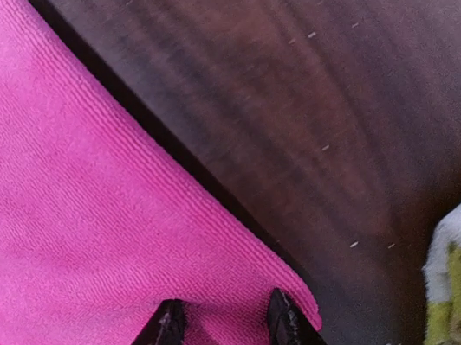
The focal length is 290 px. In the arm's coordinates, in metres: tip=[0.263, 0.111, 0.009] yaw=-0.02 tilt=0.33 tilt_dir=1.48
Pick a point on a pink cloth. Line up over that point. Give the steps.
Pink cloth: at (71, 190)
Going straight down, the gripper lands at: (227, 310)
Error right in the image: about -0.050 m
Error up in the image: about 0.044 m
Image right, in the arm's axes = (cos(yaw), sin(yaw)) = (cos(-0.02), sin(-0.02)) = (1.000, -0.020)
Image up, in the arm's axes = (-sin(yaw), cos(yaw)) = (0.020, 1.000)
Move = error right * image right + error up * image up = -0.050 * (1.000, -0.020) + 0.044 * (0.020, 1.000) = (-0.049, 0.045) m
Goal = tip + move = (0.263, 0.111) + (-0.049, 0.045) = (0.214, 0.156) m
Distance to move = sqrt((-0.049)^2 + 0.045^2) = 0.067 m
Lined up before moving (within 0.02 m)? 0.067 >= 0.02, so no
